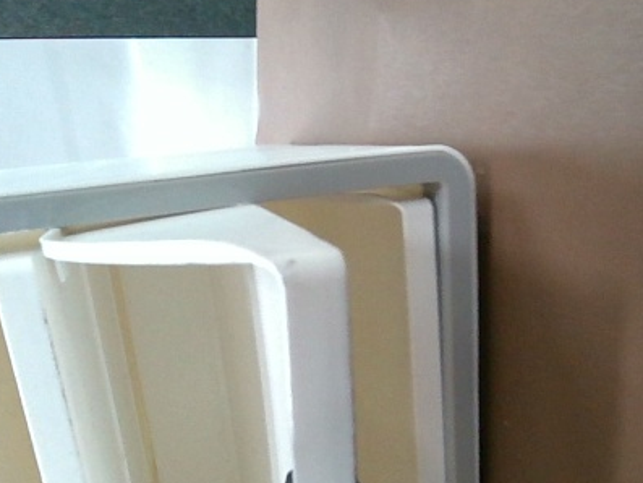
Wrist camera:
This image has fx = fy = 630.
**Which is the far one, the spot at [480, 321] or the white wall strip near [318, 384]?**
The spot at [480, 321] is deeper.

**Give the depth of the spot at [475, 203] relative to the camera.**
I'd estimate 245mm.

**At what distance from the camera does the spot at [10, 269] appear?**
About 191mm from the camera.

